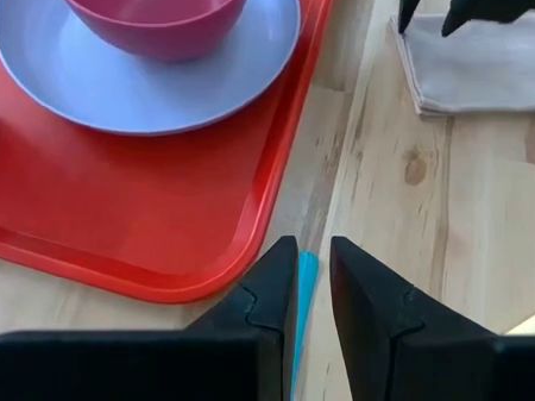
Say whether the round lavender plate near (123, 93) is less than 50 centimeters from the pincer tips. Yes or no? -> yes
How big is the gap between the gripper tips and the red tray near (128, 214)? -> The red tray near (128, 214) lies roughly 22.2 centimeters from the fingertips.
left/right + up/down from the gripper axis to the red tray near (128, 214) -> The alignment correction needed for the red tray near (128, 214) in the gripper's frame is 12.7 centimeters to the left and 6.1 centimeters down.
